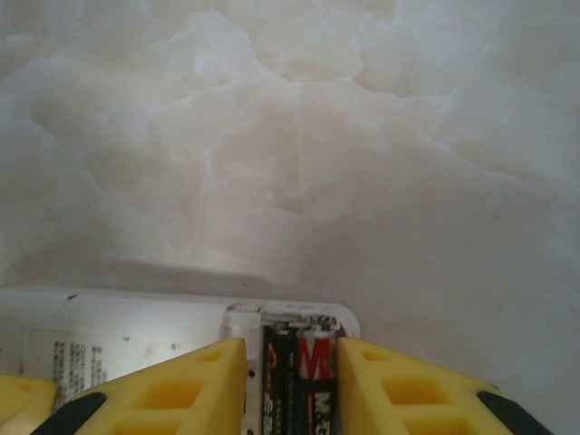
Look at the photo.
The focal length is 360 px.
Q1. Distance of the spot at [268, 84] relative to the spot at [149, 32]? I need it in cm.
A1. 5.4 centimetres.

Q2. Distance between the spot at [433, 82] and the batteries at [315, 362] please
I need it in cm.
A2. 8.6 centimetres.

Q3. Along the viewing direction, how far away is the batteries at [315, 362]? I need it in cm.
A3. 9.2 centimetres.

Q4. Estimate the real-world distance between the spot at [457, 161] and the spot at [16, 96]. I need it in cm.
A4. 17.0 centimetres.

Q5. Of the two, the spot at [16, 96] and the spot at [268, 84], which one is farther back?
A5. The spot at [16, 96].

